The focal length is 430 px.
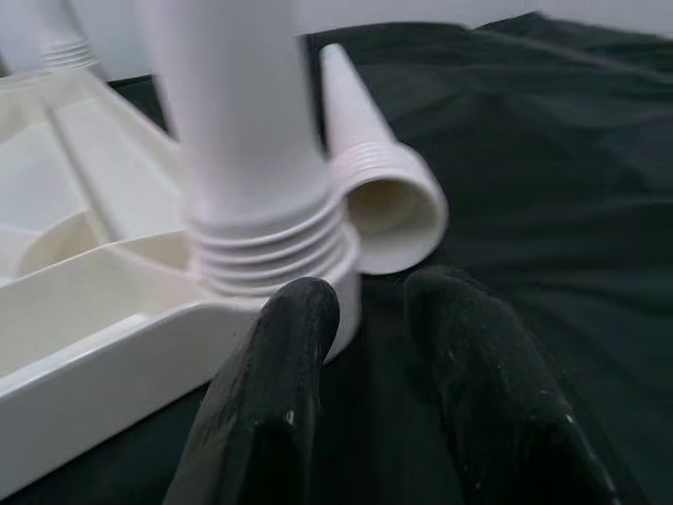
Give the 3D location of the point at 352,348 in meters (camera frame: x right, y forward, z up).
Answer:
(0.005, 0.133, -0.032)

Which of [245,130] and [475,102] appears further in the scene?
[475,102]

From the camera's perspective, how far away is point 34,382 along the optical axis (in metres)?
0.087

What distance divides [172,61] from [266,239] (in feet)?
0.136

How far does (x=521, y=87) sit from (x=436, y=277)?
0.941 ft

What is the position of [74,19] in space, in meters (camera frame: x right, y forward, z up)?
(-0.255, 0.412, 0.220)

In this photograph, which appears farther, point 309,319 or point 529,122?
point 529,122

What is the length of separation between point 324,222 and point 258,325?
38mm

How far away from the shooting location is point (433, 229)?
141 mm

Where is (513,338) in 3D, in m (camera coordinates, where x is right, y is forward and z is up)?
(0.027, 0.066, -0.014)

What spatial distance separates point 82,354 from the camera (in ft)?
0.300

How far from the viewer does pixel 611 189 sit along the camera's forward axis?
7.73 inches

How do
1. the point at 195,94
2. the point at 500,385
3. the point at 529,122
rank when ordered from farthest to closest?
the point at 529,122 → the point at 195,94 → the point at 500,385

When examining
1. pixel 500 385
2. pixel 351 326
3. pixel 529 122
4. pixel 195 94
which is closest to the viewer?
pixel 500 385

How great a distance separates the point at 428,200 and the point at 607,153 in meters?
0.152

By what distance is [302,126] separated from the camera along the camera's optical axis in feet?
0.317

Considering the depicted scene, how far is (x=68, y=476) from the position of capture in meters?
0.109

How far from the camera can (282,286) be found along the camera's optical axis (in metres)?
0.103

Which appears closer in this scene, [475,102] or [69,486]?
[69,486]

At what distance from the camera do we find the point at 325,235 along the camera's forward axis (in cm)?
10.8

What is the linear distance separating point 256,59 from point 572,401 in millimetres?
79

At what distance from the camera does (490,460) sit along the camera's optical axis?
0.063 meters

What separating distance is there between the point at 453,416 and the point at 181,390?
0.254 feet
